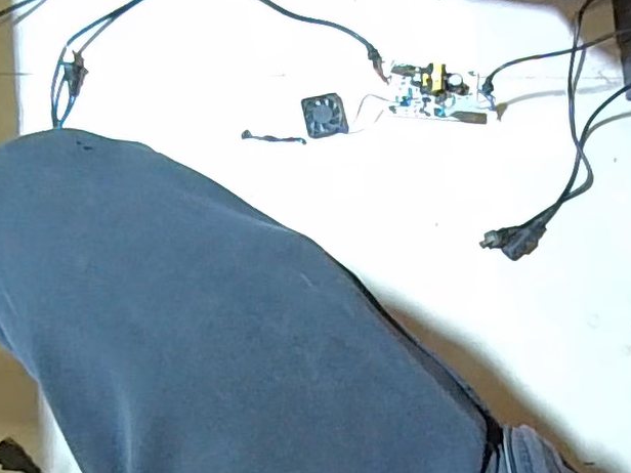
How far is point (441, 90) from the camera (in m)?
0.76
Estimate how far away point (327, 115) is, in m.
0.76
